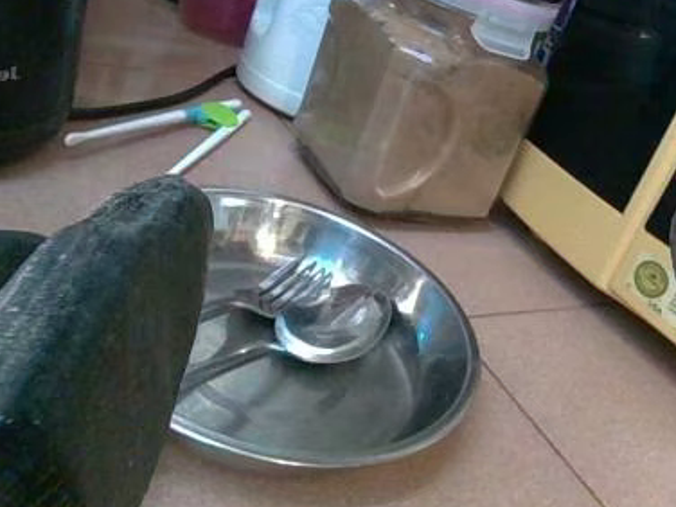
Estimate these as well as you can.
the point at [594, 275] camera depth = 394 millimeters
the point at [655, 74] distance from the point at [329, 63] = 188 millimeters
the point at [452, 367] distance to camera = 291 millimeters
the point at [329, 63] farther than the point at [655, 74] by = 75 millimeters
the point at [624, 319] / the point at [452, 367] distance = 174 millimeters
the point at [624, 319] depth value = 415 millimeters
